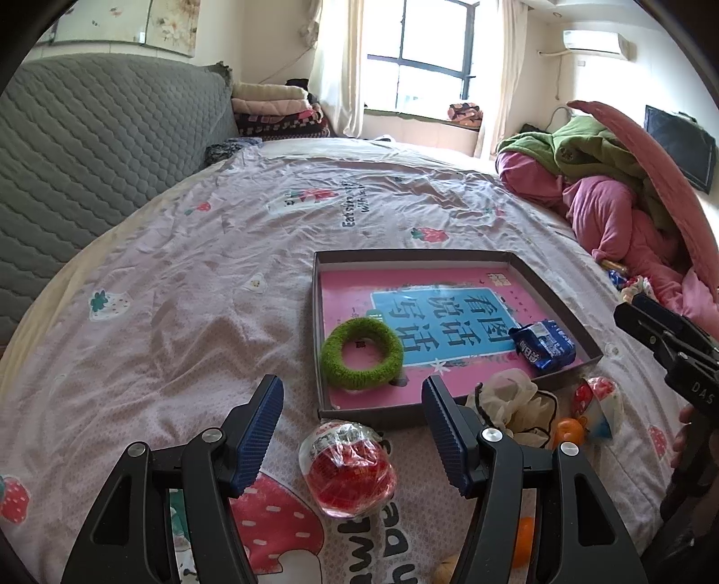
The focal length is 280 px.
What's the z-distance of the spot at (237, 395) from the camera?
21.5cm
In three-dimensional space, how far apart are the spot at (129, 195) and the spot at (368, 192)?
67.0cm
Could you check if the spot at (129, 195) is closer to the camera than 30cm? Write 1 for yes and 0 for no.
0
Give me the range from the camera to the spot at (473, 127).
233.1cm
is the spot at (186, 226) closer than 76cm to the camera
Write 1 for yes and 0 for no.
1
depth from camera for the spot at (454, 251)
37.3cm
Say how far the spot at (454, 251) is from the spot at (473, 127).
294.0cm
